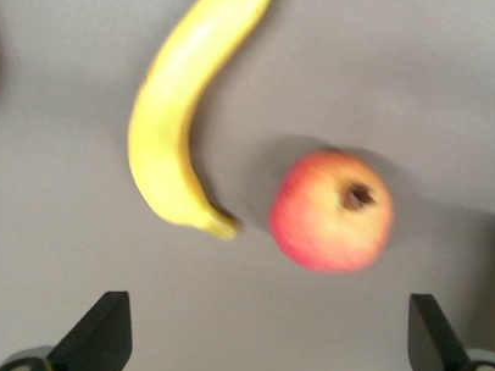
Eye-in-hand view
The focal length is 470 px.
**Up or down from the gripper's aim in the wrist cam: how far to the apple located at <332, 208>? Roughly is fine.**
Up by 13 millimetres

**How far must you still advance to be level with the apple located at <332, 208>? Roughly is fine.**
~112 millimetres

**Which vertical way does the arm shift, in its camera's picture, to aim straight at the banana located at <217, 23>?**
Up

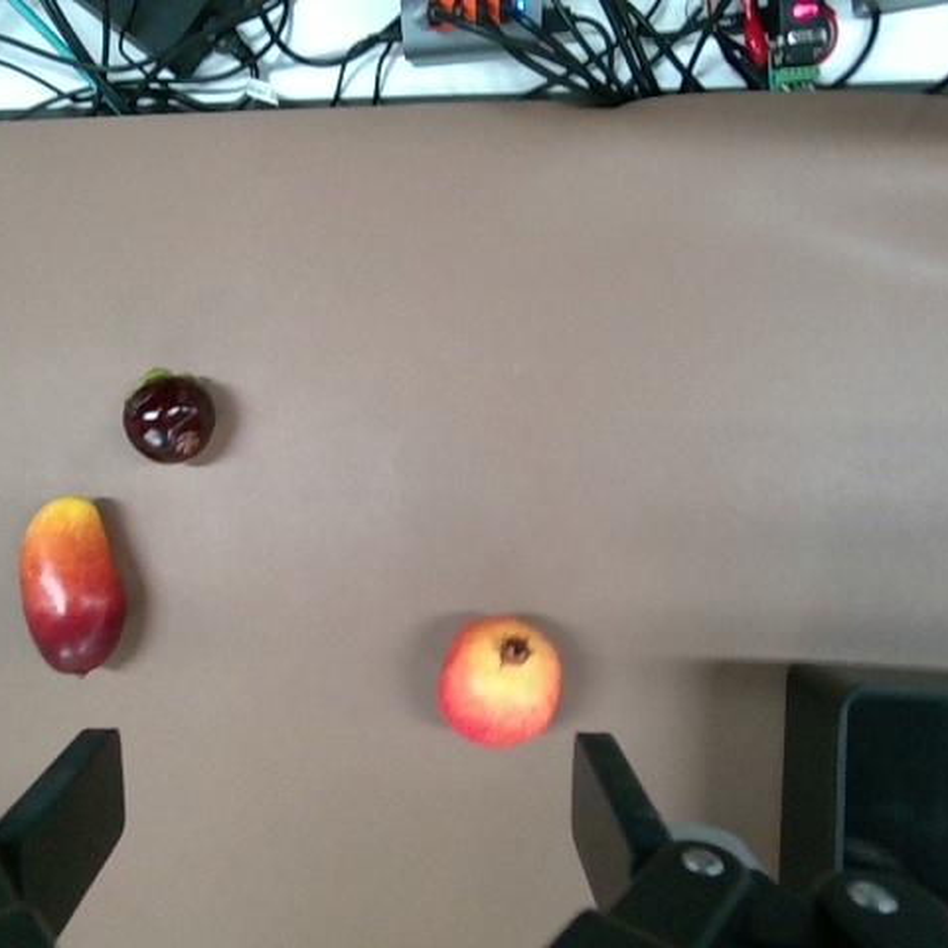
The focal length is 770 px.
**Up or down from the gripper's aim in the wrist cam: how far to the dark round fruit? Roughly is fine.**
Up by 76 millimetres

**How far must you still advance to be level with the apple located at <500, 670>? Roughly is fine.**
~276 millimetres

